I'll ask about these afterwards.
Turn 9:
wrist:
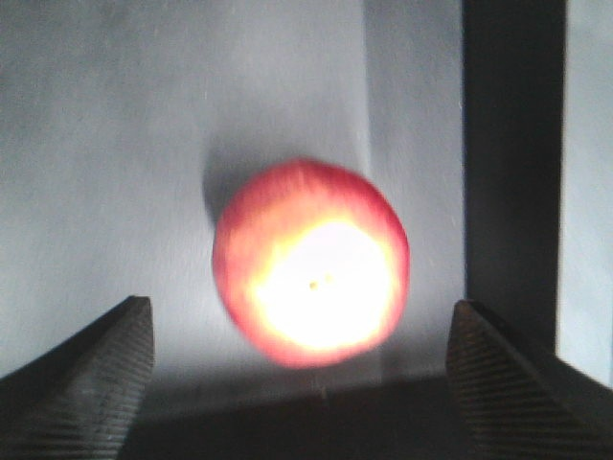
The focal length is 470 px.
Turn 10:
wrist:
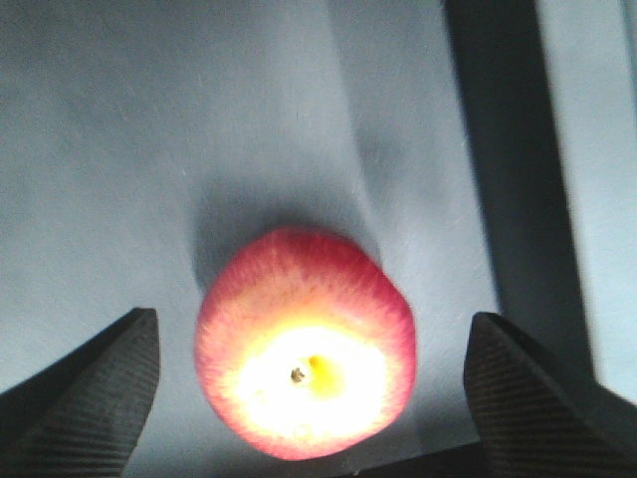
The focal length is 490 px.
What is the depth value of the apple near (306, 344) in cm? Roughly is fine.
14 centimeters.
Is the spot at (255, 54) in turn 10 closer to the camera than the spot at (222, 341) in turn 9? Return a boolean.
True
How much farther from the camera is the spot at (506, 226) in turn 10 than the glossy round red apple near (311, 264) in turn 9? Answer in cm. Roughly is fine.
4 centimeters.
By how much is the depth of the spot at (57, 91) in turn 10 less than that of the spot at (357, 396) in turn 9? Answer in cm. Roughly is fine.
6 centimeters.
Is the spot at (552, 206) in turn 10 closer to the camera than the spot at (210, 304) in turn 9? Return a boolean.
True
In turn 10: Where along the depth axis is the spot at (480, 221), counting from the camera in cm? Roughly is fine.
20 centimeters.
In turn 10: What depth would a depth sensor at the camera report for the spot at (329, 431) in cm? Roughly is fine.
15 centimeters.
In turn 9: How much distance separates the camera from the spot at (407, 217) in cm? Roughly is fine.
22 centimeters.
